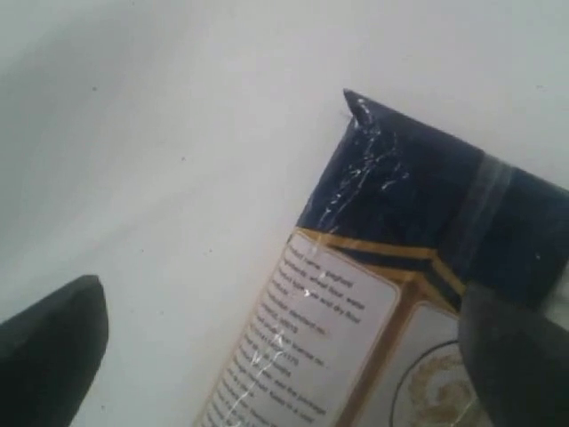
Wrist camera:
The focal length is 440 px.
The distance between the lens and pixel (x=272, y=302) is 15.5 cm.
Depth-wise, pixel (x=34, y=294) exceeds pixel (x=214, y=408) by 3.1 cm.
The real-world distance between pixel (x=272, y=302) and pixel (x=392, y=47) is approximately 10.9 cm.
distance from pixel (x=502, y=151) to pixel (x=34, y=294) is roughly 20.1 cm
Of pixel (x=392, y=47) and pixel (x=267, y=390), the one nearer the lens is pixel (x=267, y=390).
The camera depth at pixel (x=502, y=151) is 16.5 cm.
